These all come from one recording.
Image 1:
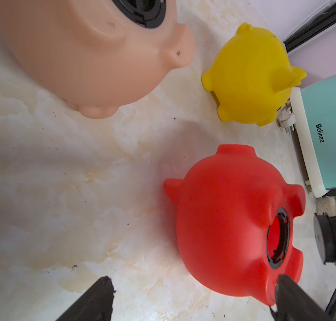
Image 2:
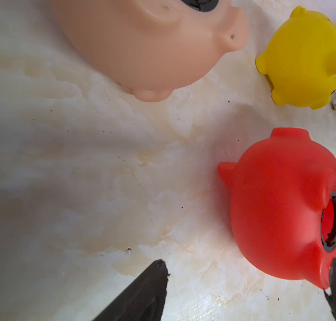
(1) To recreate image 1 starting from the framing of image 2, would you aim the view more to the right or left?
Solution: right
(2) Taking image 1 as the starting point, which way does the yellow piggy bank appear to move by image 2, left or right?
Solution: right
